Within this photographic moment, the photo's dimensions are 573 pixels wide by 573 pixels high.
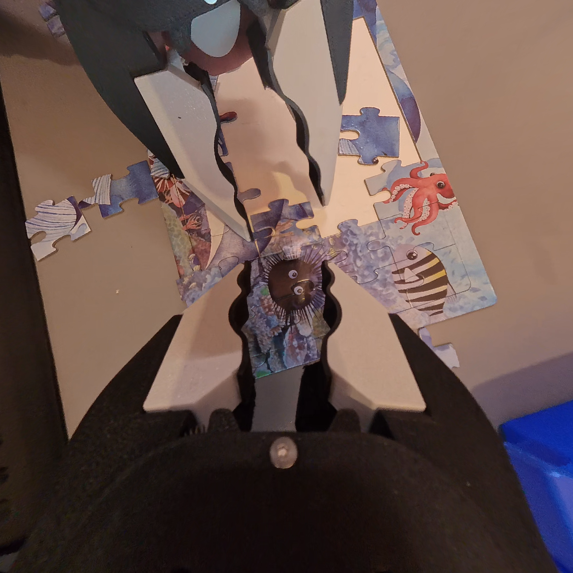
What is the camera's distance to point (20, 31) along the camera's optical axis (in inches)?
8.24

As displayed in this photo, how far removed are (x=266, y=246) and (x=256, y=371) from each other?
92 mm

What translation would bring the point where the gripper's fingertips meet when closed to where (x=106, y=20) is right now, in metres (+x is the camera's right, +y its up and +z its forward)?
(-0.059, 0.072, -0.074)

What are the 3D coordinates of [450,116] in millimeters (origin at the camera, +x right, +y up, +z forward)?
(128, 133, 188)

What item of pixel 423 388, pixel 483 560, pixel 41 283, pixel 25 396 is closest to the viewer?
pixel 483 560

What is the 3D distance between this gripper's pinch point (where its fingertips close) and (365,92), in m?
0.159

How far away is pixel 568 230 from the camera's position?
0.175m

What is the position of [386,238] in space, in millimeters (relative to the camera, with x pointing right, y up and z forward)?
(75, 36, 179)

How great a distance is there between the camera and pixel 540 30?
0.193 m

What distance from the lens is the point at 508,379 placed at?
0.166 meters

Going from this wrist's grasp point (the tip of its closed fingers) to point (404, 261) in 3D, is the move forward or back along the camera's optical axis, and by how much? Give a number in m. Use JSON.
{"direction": "forward", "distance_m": 0.025}

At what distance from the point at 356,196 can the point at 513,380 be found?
170 millimetres

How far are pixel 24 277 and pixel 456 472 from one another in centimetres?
26.7

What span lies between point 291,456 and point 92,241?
0.216m

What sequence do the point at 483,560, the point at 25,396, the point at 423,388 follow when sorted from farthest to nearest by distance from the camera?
the point at 25,396
the point at 423,388
the point at 483,560

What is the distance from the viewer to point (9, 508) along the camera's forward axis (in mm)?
150

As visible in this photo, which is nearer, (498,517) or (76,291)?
(498,517)

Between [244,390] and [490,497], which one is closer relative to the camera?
[490,497]

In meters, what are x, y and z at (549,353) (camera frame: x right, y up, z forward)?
(0.183, -0.047, 0.167)

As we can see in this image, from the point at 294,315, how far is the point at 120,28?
15.6 cm

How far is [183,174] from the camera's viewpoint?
0.399 feet

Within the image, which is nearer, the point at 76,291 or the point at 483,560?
the point at 483,560

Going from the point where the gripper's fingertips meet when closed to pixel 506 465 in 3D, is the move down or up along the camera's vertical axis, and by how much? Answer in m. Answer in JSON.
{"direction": "down", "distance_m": 0.053}

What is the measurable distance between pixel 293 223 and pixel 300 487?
16.3cm

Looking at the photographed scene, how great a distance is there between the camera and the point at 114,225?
0.188 m

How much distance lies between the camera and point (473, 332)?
17.0 cm

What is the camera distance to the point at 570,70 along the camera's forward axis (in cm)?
18.8
